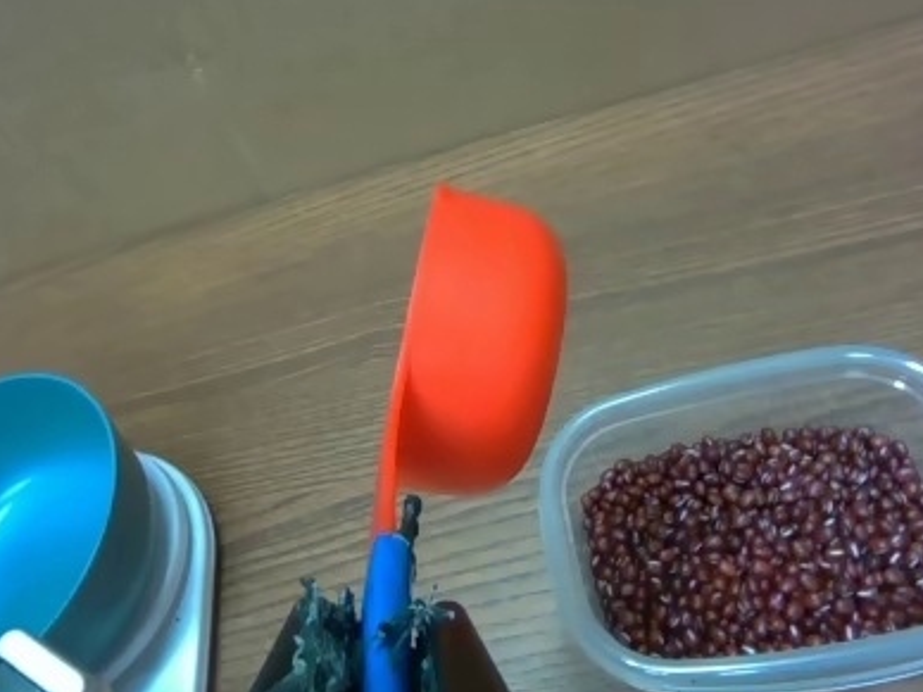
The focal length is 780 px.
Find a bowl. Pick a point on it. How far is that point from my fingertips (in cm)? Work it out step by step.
Where the fingertips would meet: pixel (404, 642), depth ~ 9.5 cm
Bowl: pixel (836, 386), depth ~ 30.6 cm
Forward = object depth - fingertip depth = 30.6 - 9.5 = 21.1 cm
Right of the fingertips ~ 17.2 cm
Down from the fingertips ~ -2.4 cm
Total distance = sqrt(forward**2 + right**2 + down**2) = sqrt(21.1**2 + 17.2**2 + (-2.4)**2) = 27.3 cm
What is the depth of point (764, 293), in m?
0.41
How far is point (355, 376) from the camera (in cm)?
46.5
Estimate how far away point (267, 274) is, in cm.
54.1
